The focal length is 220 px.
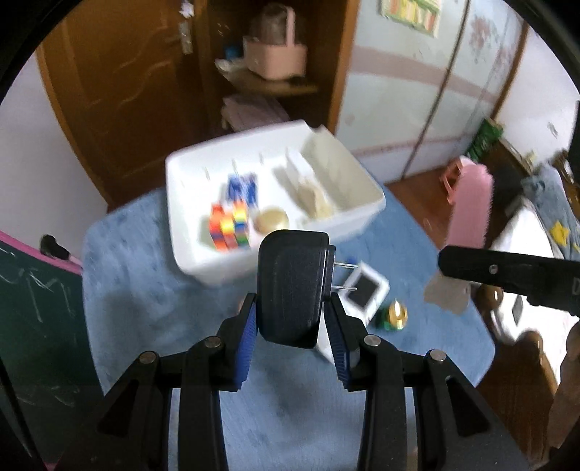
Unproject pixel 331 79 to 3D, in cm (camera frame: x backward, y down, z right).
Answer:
(-59.1, -54.7, 13.5)

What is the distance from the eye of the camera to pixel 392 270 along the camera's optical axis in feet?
1.103

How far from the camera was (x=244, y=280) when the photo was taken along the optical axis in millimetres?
319

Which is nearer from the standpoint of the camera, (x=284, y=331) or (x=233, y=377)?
(x=233, y=377)

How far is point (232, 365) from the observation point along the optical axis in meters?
0.066

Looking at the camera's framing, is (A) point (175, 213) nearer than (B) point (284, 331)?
No

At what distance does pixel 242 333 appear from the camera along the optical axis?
3.17 inches

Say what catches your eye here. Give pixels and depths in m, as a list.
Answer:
- multicoloured cube (227,228): 0.299 m
- blue mat (145,290): 0.296 m
- black plug adapter (292,290): 0.095 m
- white divided bin (218,267): 0.262 m
- dark screen (365,290): 0.296 m

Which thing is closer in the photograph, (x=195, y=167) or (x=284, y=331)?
(x=284, y=331)

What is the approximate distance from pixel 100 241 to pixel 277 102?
97.6 centimetres

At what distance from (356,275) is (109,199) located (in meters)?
1.529

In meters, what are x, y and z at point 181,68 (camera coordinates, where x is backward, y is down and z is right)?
(-0.743, -0.856, -0.536)

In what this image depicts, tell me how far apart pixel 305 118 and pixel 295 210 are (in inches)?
25.86

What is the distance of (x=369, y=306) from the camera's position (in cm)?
28.5

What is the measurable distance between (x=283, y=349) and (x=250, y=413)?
0.336ft

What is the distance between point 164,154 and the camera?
1103 mm

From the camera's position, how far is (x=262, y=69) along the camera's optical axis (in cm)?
62.2

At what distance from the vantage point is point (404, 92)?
2.435 feet
